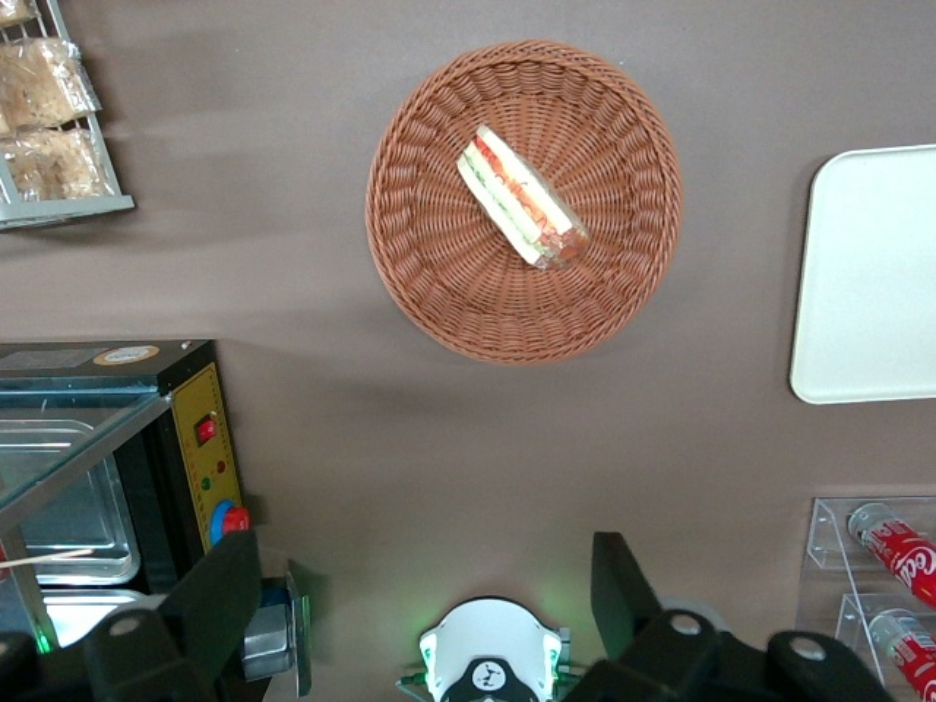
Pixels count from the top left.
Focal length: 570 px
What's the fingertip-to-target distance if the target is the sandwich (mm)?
376

